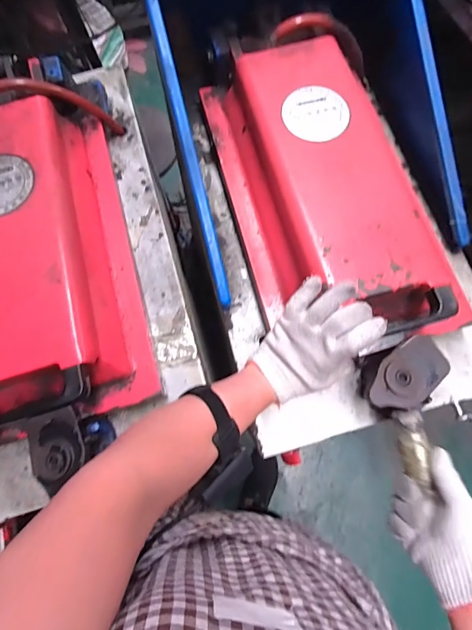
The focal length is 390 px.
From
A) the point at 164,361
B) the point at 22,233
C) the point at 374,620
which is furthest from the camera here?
the point at 164,361

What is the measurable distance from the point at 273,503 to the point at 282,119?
1.210 metres

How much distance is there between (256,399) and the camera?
1.519 feet

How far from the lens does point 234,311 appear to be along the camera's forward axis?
0.605 metres

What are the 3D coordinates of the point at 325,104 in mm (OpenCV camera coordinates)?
(129, -307, 532)

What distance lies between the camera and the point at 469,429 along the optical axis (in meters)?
1.441

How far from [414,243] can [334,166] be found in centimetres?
14.7

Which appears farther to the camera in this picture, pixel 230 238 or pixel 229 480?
pixel 230 238

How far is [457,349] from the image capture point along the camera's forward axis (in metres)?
0.600

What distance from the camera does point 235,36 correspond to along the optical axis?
589 millimetres

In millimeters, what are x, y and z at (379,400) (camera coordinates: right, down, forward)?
(180, 103, 519)

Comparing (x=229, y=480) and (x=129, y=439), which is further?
(x=229, y=480)

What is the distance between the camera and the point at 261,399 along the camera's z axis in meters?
0.468

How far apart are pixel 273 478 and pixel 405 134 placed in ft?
3.561

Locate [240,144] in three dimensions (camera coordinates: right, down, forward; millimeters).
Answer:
(7, -281, 605)

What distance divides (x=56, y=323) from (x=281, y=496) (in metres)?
1.131

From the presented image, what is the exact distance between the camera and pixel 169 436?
36.6 centimetres

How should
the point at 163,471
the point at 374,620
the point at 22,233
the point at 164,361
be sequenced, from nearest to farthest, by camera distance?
the point at 163,471 → the point at 374,620 → the point at 22,233 → the point at 164,361

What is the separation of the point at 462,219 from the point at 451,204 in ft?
0.089

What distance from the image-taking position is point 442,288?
0.484m

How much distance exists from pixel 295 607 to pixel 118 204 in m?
0.539

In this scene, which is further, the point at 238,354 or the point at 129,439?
the point at 238,354

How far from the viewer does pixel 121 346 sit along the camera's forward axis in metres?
0.540
